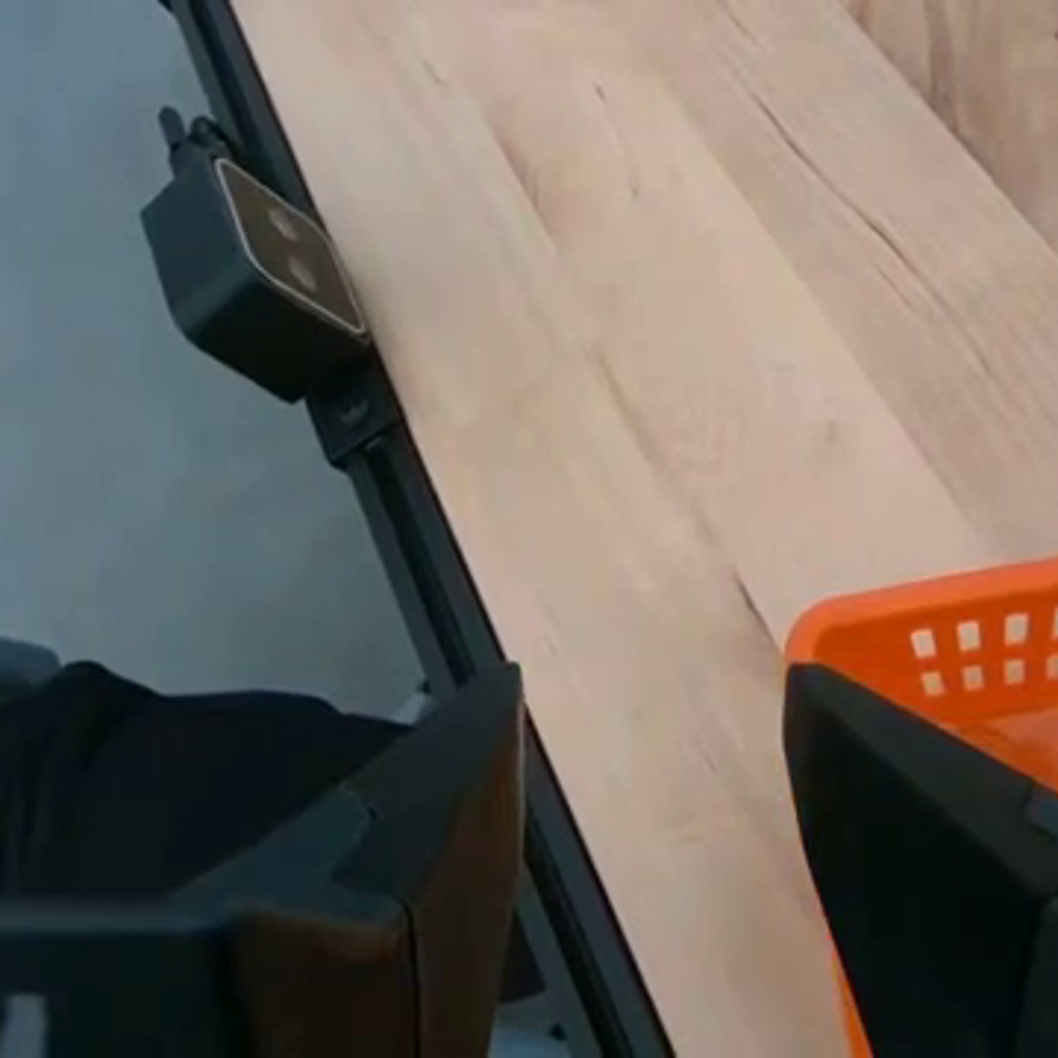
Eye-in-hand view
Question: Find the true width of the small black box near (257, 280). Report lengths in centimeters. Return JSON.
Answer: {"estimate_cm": 6.2}

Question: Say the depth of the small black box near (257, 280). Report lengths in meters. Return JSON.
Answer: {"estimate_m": 0.220}

